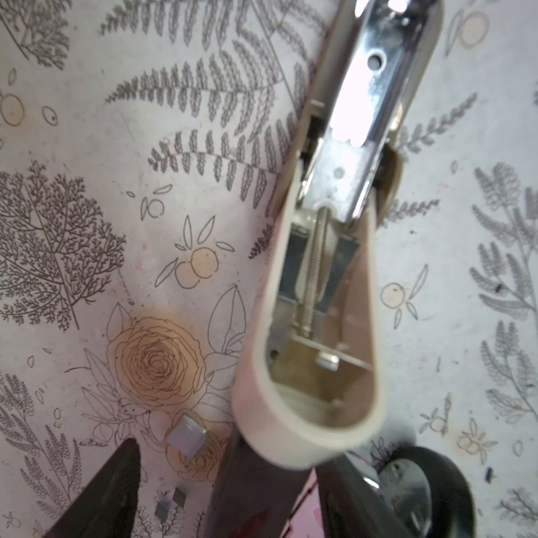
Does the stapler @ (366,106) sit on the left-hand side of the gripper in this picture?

No

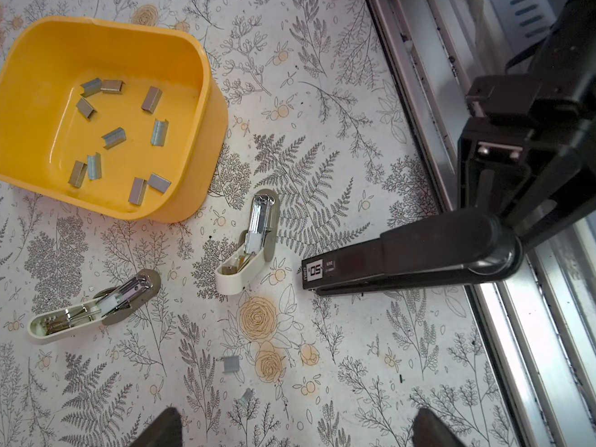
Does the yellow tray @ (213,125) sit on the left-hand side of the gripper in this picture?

Yes

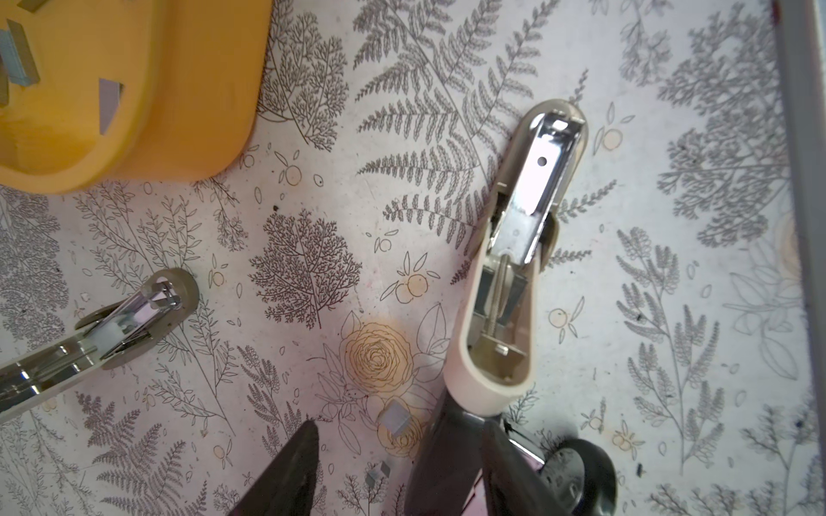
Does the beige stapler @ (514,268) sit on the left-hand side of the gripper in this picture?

No

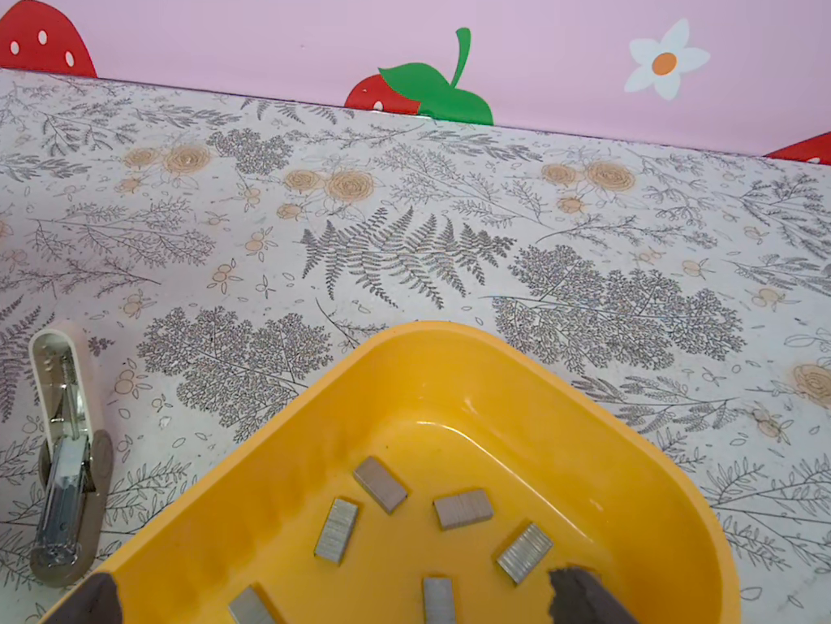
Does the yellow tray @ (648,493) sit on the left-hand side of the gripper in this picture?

No

